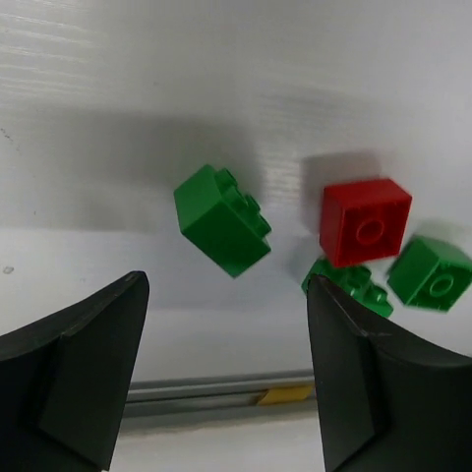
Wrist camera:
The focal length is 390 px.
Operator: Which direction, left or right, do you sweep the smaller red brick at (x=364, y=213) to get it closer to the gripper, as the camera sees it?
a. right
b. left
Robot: b
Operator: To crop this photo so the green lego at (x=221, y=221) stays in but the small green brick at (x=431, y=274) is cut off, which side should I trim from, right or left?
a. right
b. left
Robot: a
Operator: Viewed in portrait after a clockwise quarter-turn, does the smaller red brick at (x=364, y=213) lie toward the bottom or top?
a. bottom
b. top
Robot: a
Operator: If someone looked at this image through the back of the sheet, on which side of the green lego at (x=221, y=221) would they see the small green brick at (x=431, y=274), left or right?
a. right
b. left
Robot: b
